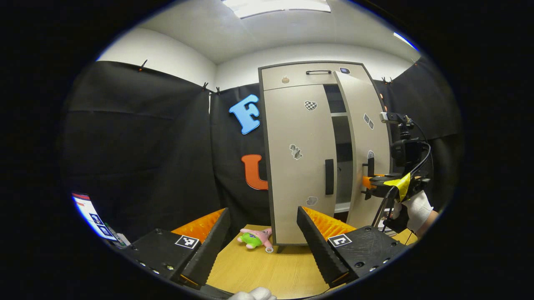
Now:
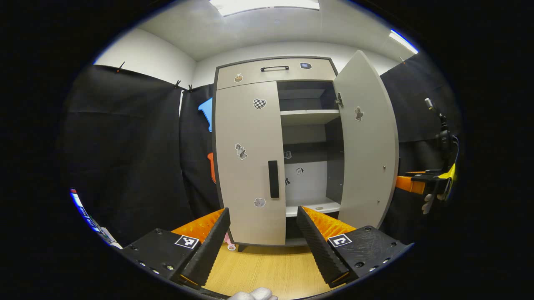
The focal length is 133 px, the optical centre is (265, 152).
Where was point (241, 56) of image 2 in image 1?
[263, 59]
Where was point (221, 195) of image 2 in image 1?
[272, 195]
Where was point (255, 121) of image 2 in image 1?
[308, 122]
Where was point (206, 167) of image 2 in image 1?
[239, 170]
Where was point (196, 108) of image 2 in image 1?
[227, 111]
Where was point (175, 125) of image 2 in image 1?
[206, 128]
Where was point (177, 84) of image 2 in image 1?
[205, 86]
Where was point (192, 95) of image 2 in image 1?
[220, 97]
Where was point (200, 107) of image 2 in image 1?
[231, 110]
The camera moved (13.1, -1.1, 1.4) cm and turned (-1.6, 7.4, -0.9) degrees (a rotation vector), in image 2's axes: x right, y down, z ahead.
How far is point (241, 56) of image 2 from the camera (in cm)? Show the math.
In image 1: (263, 59)
Lens distortion: too large to triangulate
Estimated depth ≈ 128.3 cm
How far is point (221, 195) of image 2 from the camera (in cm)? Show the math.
In image 1: (272, 195)
Lens distortion: too large to triangulate
Estimated depth ≈ 47.2 cm
